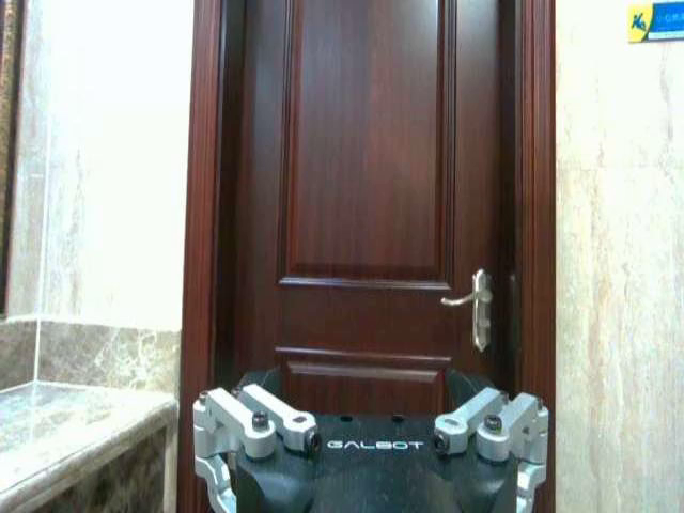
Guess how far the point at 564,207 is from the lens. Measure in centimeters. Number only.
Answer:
73.4
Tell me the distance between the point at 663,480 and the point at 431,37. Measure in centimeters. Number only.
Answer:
87.4
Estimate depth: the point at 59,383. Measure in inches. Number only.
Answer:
31.2
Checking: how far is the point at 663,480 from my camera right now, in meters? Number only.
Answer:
0.690
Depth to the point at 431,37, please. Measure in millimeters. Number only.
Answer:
876
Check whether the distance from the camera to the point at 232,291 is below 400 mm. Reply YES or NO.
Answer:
NO.
